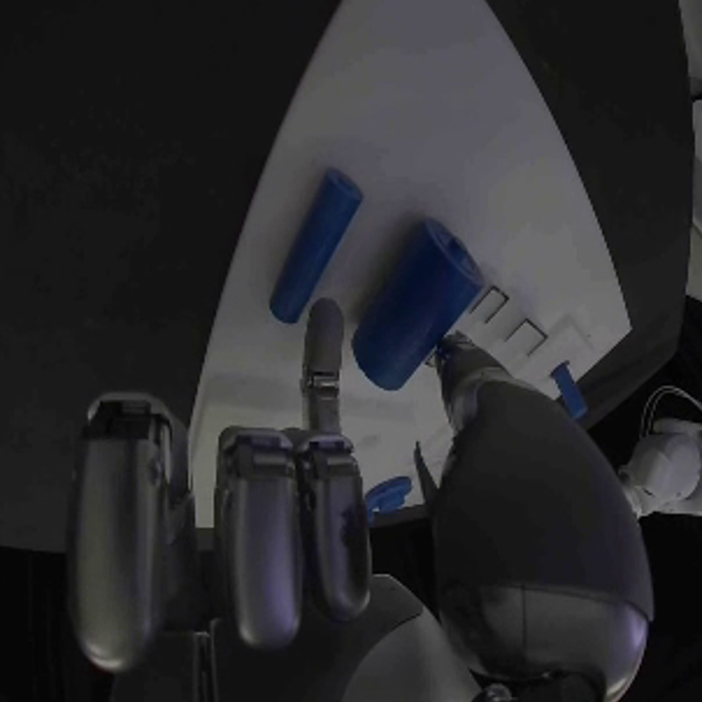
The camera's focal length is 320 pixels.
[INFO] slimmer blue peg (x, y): (314, 242)
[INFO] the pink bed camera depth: Not in view
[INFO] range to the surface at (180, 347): 13.5 cm
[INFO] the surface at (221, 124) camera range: 8.6 cm
